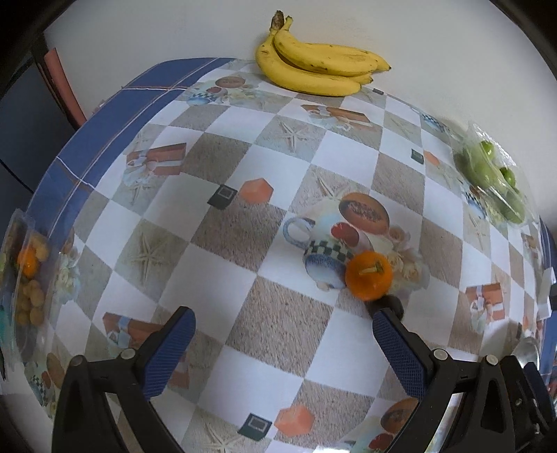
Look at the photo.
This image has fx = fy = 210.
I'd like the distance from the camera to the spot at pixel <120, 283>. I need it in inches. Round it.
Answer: That's 6 in.
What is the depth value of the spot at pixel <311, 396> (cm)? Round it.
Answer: Its depth is about 14 cm.
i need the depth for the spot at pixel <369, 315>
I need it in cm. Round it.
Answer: Estimated at 16 cm.
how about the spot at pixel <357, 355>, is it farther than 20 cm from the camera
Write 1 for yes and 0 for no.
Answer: 0
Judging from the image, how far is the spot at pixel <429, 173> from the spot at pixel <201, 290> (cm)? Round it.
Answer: Straight line: 29 cm.
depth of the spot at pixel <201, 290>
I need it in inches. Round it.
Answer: The depth is 6 in.
